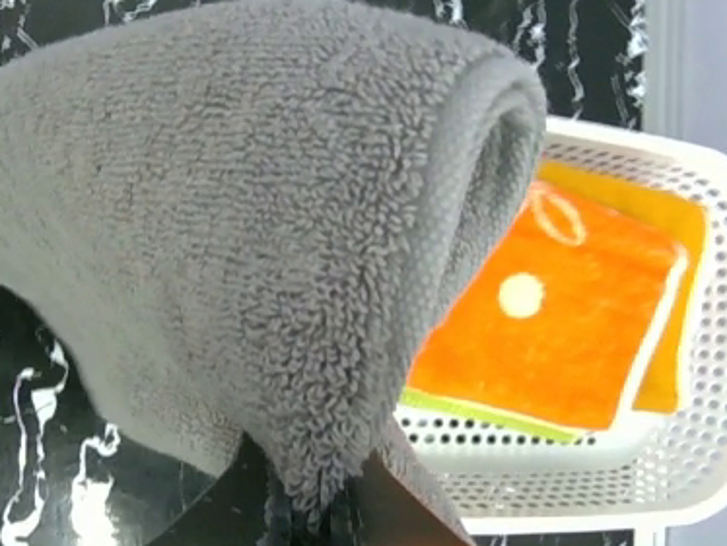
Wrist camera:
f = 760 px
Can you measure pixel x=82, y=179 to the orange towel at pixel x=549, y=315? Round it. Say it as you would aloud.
thirteen inches
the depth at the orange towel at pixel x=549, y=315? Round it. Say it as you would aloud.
seventeen inches
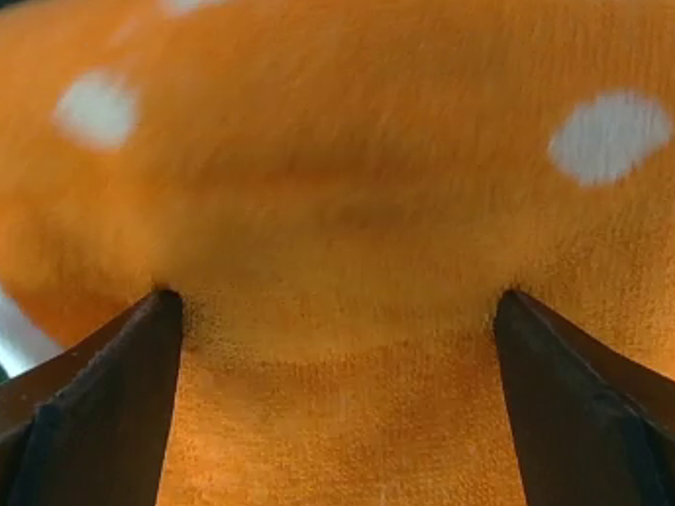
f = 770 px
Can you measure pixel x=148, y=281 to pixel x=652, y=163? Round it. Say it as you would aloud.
four inches
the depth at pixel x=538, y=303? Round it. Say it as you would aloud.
five inches
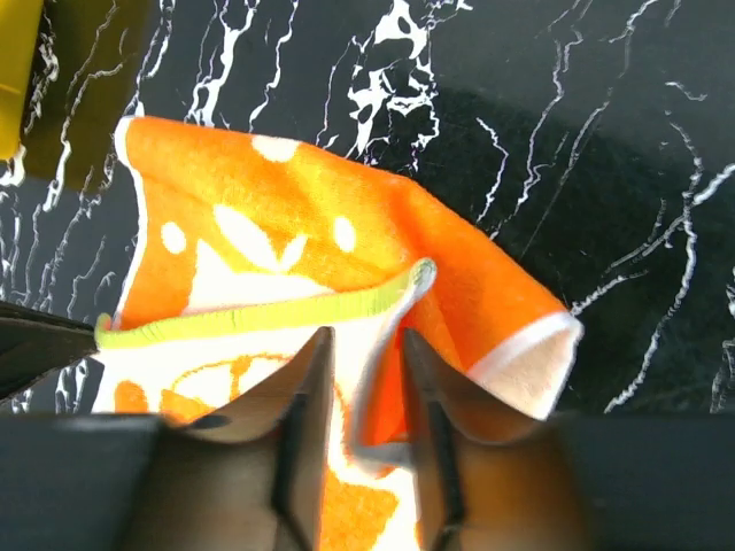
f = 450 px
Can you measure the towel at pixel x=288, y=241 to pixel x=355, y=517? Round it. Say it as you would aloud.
five inches
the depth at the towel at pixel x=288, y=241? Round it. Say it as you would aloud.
eight inches
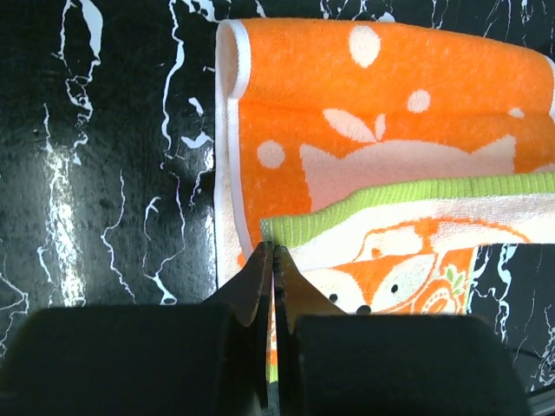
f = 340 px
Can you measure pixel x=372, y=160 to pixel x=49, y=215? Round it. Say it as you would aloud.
eight inches
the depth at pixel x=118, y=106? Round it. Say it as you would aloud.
seven inches
